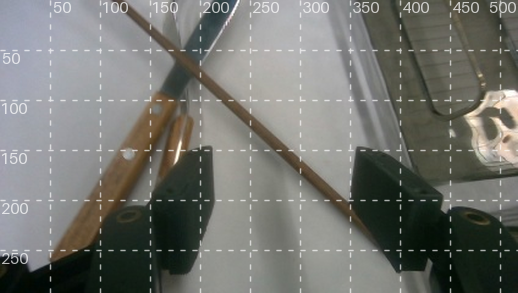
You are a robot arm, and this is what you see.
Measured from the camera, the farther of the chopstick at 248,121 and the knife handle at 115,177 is the chopstick.
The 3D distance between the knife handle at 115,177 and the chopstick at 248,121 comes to 8 cm.
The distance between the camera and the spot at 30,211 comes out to 14 cm.
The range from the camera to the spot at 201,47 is 16 cm.
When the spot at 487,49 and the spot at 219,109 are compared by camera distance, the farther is the spot at 219,109.
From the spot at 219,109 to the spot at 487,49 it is 13 cm.
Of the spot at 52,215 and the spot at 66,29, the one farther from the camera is the spot at 66,29.
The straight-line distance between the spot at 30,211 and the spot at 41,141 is 4 cm.
